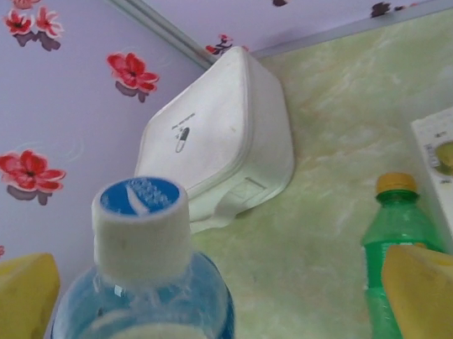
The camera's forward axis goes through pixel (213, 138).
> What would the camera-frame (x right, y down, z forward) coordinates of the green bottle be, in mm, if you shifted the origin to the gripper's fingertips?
(136, 27, 146)
